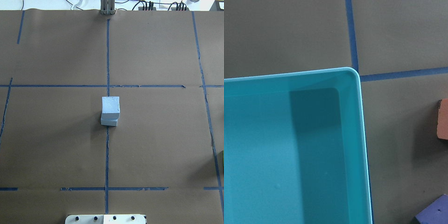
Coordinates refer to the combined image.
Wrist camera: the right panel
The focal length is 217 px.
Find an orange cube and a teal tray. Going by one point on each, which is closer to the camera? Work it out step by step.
Orange cube: at (445, 119), depth ≈ 32.4 cm
Teal tray: at (358, 140), depth ≈ 26.2 cm
Depths: 26.2 < 32.4
Closer to the camera: teal tray
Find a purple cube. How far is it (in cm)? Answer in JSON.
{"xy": [435, 216], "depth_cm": 31.9}
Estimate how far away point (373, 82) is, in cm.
34.6
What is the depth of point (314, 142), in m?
0.347
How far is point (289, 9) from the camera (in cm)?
34.9
